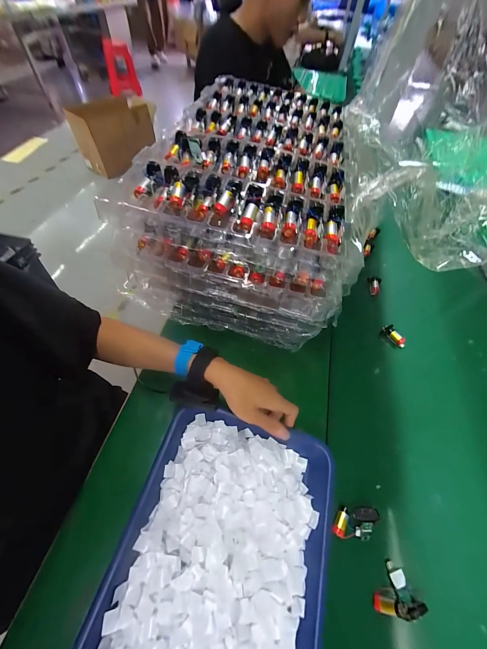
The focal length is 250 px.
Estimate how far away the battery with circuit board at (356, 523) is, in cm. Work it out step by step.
Edges: (334, 520), (379, 520)
Actual size ~ 6.1 cm
Size in pixels = 379 - 334 = 45 px
Distance from the camera = focal length * actual size / size in pixels = 250 * 6.1 / 45 = 33.9 cm
